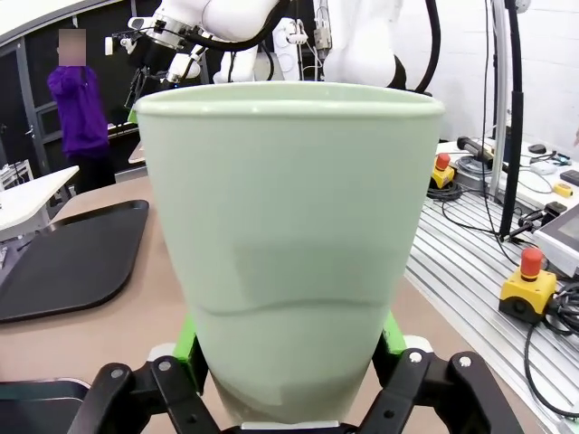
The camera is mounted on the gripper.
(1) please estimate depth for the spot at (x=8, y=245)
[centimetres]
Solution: 268.2 cm
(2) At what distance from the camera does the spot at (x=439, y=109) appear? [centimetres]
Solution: 6.5 cm
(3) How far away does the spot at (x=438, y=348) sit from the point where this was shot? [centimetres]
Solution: 24.8 cm
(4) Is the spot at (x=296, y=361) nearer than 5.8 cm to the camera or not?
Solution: Nope
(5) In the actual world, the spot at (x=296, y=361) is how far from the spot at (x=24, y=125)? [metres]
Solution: 5.099 m
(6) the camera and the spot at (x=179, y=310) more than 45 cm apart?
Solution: Nope
